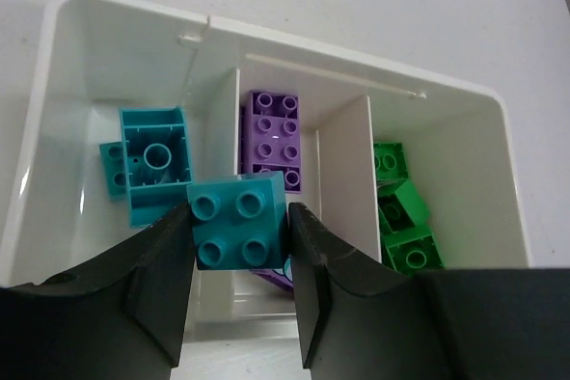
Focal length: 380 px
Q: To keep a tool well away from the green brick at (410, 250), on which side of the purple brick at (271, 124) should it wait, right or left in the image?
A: Left.
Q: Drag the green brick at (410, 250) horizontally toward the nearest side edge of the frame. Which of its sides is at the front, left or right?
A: Right.
